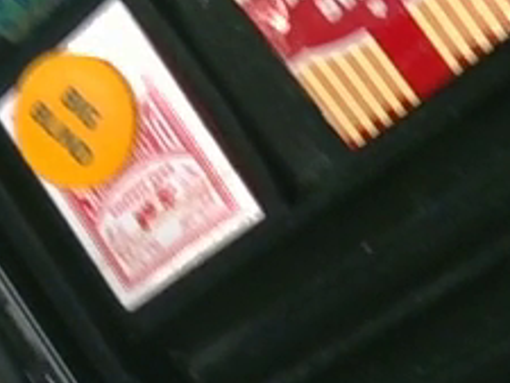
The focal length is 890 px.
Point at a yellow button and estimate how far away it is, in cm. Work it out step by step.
Position in the image: (73, 98)
Endpoints: (75, 55), (75, 186)
Size in pixels = 186 - 55 = 131 px
Physical size ≈ 4.6 cm
Depth = focal length × physical size / size in pixels = 890 × 4.6 / 131 = 31.3 cm
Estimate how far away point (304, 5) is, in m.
0.273
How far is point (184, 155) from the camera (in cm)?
30.9
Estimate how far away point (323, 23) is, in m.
0.275
